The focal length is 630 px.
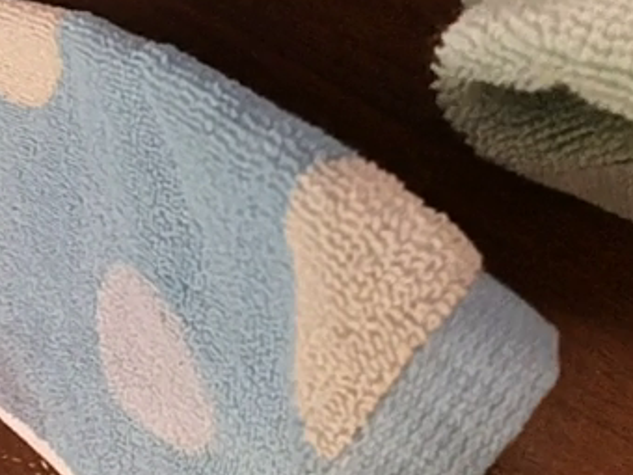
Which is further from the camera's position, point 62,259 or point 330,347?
point 62,259

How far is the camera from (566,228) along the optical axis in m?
0.11

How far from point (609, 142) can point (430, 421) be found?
0.04 m

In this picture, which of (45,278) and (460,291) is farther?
(45,278)

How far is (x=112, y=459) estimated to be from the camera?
171 mm

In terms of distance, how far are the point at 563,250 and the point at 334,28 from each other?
0.209ft

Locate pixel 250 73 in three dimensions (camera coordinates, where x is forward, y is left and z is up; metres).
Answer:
(0.133, 0.014, 0.035)

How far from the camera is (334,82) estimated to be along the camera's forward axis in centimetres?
12.6

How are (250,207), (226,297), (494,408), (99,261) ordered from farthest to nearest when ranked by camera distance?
(99,261) > (226,297) > (250,207) > (494,408)

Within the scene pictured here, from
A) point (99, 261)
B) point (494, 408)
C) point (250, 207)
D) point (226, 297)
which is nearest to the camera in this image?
point (494, 408)

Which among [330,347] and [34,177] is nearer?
[330,347]

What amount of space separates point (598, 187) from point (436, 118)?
39 mm

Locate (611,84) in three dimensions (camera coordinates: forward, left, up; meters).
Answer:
(0.059, -0.031, 0.015)

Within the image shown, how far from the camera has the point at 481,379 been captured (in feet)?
0.24

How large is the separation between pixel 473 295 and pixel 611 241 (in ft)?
0.17

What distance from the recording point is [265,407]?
0.13m

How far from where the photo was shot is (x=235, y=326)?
0.423 ft

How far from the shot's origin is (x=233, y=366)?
0.13 metres

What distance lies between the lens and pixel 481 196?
120 mm

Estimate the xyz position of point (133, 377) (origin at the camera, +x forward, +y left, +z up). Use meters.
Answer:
(0.156, 0.047, -0.036)

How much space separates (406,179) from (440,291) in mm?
54

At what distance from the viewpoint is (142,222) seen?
5.43 inches

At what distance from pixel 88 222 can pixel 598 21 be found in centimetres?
12.6
